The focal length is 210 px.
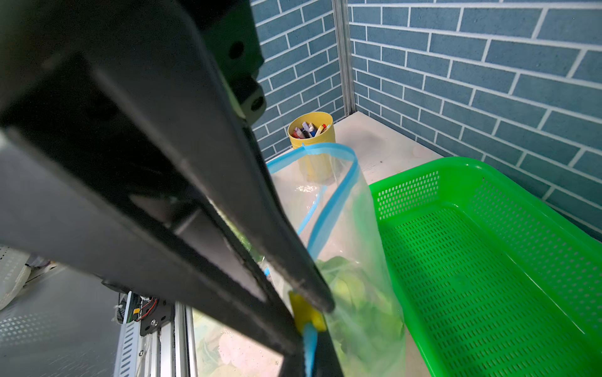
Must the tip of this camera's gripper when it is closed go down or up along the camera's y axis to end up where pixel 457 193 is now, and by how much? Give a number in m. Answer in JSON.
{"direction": "up", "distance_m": 0.055}

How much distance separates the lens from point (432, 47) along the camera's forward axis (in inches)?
18.40

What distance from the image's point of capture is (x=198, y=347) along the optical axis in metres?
0.406

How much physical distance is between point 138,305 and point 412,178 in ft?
2.180

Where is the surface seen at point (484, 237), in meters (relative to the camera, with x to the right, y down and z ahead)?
(0.348, 0.074, 0.407)

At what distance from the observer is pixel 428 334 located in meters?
0.331

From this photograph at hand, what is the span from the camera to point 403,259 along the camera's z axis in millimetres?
414

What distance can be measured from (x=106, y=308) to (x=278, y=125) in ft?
2.215

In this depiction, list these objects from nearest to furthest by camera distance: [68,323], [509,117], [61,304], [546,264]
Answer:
[546,264] < [509,117] < [68,323] < [61,304]

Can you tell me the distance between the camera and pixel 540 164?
39.8 centimetres

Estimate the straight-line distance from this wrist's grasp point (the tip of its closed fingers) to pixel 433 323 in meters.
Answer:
0.349

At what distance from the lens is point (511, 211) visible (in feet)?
1.177

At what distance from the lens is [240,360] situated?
0.375 metres

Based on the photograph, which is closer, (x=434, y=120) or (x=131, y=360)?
(x=131, y=360)

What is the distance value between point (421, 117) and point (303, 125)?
32.4cm

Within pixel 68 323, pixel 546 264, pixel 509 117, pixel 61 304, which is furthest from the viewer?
pixel 61 304

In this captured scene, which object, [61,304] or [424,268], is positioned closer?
[424,268]

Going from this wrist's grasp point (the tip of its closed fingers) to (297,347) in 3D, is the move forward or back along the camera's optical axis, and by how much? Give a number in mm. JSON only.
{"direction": "back", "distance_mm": 24}

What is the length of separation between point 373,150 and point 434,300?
0.410 meters

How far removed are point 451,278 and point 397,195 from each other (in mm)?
165

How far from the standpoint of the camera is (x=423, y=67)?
0.507 m

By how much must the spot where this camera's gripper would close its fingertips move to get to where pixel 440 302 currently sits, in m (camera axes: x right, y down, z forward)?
(0.228, 0.116, 0.260)

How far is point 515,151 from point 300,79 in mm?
591

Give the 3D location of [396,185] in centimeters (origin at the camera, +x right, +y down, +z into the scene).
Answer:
(18.7, -1.8, 42.8)

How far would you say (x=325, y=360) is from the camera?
6.5cm

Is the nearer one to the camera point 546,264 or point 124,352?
point 546,264

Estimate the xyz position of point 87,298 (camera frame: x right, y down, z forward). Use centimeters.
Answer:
(-56.4, 24.8, 54.9)
